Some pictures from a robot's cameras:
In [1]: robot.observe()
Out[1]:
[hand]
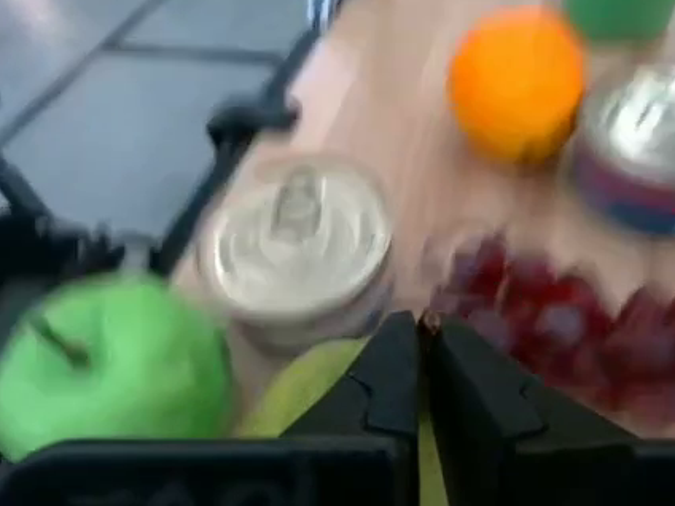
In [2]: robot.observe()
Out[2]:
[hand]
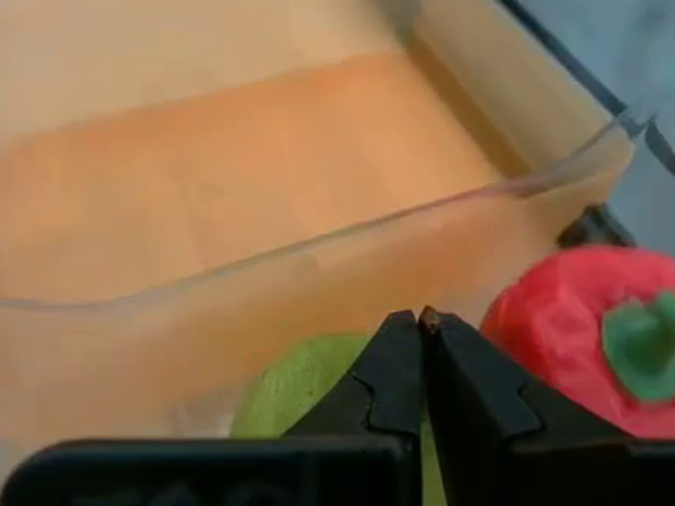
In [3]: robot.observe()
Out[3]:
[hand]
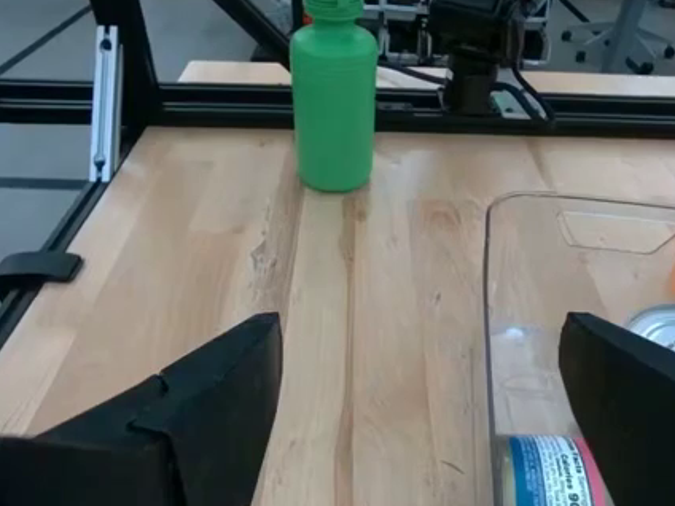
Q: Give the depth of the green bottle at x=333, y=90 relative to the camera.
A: 1.4 feet
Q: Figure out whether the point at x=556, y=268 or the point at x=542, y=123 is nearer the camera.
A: the point at x=556, y=268
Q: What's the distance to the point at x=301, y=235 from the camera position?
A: 1.4 feet
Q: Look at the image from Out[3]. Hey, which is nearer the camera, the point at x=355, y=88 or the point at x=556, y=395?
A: the point at x=556, y=395
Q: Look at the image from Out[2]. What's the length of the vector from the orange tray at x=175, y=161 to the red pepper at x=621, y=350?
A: 0.7 feet
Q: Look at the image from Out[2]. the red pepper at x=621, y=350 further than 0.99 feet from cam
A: no
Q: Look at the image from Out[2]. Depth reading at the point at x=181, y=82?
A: 0.9 feet
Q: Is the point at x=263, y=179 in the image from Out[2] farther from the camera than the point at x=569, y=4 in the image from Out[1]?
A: no
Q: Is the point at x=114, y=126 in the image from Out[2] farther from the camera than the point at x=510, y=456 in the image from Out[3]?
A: yes
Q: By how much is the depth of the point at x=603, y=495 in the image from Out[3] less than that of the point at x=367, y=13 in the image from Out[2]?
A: 0.4 feet
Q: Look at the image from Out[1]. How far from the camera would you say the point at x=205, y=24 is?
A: 7.1 feet
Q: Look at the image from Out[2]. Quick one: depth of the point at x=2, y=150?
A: 0.9 feet
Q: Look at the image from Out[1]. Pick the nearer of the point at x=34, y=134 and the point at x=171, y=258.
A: the point at x=171, y=258
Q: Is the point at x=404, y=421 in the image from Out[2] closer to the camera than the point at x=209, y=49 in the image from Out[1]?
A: yes
